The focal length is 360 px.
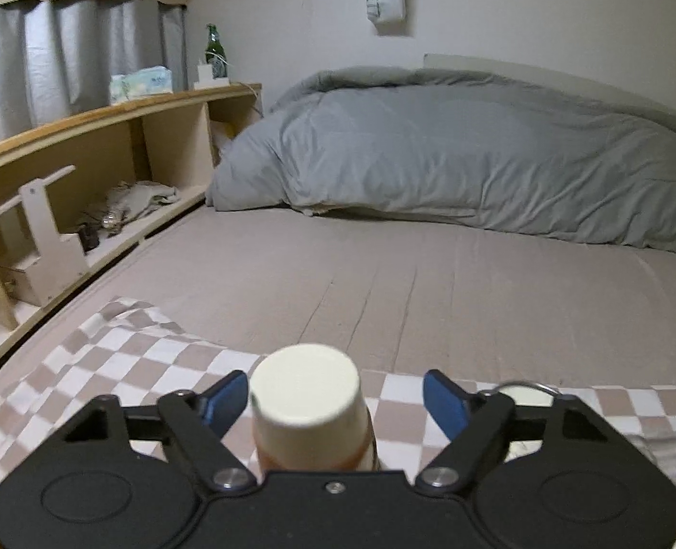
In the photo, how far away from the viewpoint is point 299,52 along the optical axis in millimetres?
1030

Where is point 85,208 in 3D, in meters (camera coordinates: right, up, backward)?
(-0.636, 0.174, -0.727)

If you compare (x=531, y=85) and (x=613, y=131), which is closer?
(x=613, y=131)

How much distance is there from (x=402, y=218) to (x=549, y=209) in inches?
13.73

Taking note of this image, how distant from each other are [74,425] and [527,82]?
1.20 meters

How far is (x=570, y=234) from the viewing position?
696mm

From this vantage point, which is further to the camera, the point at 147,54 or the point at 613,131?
the point at 147,54

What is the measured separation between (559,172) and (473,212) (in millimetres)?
245

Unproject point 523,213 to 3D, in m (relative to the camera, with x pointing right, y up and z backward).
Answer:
(0.416, 0.141, -0.717)

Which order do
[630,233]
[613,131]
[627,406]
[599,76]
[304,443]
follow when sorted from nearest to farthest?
[304,443]
[627,406]
[630,233]
[613,131]
[599,76]

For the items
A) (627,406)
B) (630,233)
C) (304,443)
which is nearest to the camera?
(304,443)

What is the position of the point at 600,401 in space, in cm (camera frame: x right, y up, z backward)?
(23.5, -11.1, -24.0)

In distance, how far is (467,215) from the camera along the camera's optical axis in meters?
0.75

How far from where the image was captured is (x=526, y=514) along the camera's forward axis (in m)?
0.04

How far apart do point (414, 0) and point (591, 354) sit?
1.09 metres

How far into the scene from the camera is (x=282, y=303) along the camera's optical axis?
53.5 cm

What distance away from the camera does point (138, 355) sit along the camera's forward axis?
1.074ft

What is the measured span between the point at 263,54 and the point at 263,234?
75.4cm

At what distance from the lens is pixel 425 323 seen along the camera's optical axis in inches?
19.25

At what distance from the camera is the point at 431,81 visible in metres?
0.91

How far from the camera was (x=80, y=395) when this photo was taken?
0.27 meters

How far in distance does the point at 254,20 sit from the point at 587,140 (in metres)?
1.12

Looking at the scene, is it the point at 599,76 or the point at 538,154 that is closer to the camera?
the point at 538,154
